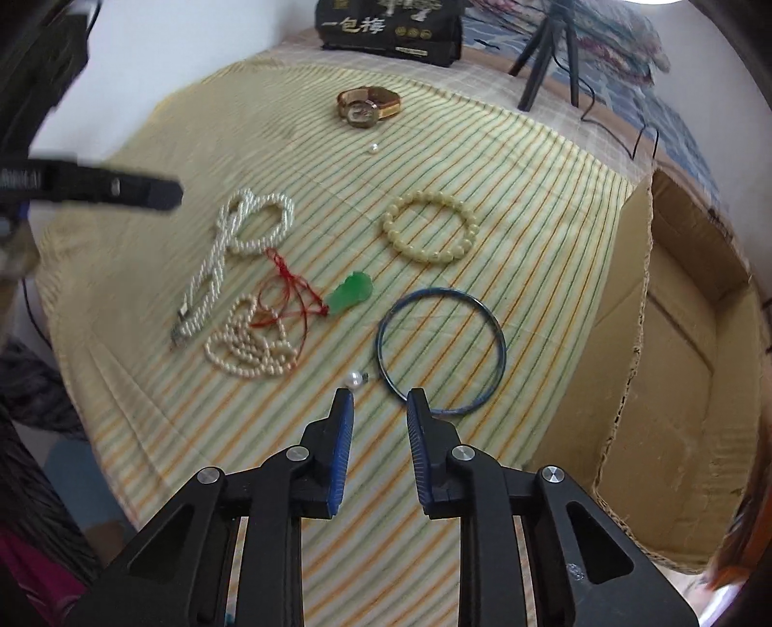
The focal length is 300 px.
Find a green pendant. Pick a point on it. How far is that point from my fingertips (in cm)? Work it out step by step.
Where the fingertips would meet: pixel (382, 402), depth: about 12.9 cm
Green pendant: pixel (349, 292), depth: about 17.8 cm
Forward = object depth - fingertip depth = 17.8 - 12.9 = 4.9 cm
Right of the fingertips: about -1.9 cm
Down from the fingertips: about -5.4 cm
Distance = sqrt(forward^2 + right^2 + down^2) = sqrt(4.9^2 + (-1.9)^2 + (-5.4)^2) = 7.5 cm
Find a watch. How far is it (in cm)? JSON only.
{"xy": [368, 106], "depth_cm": 23.5}
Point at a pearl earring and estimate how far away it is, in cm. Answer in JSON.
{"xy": [355, 379], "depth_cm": 16.0}
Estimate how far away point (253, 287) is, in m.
0.182
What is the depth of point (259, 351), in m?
0.166
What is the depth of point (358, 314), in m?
0.173
